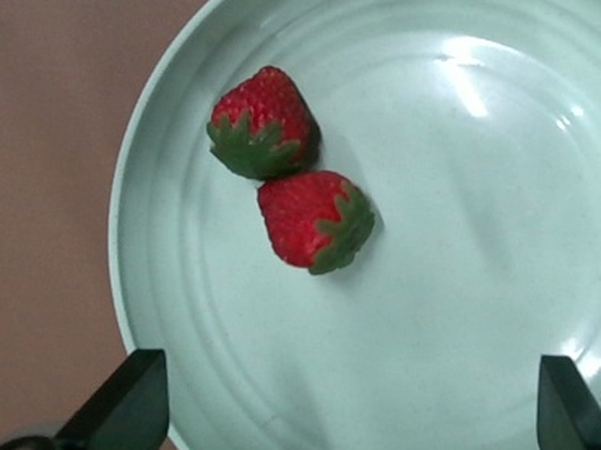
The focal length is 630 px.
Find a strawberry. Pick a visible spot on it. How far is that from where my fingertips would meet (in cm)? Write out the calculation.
Where the fingertips would meet: pixel (353, 389), depth ≈ 16.4 cm
Strawberry: pixel (317, 216), depth ≈ 18.3 cm
Forward = object depth − fingertip depth = 18.3 − 16.4 = 1.9 cm
Right of the fingertips ≈ -1.2 cm
Down from the fingertips ≈ -4.3 cm
Distance = √(forward² + right² + down²) = √(1.9² + (-1.2)² + (-4.3)²) = 4.9 cm
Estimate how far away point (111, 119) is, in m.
0.23
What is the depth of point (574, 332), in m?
0.20
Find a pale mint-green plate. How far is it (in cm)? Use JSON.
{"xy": [556, 148], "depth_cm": 19.6}
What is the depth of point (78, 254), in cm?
23.5
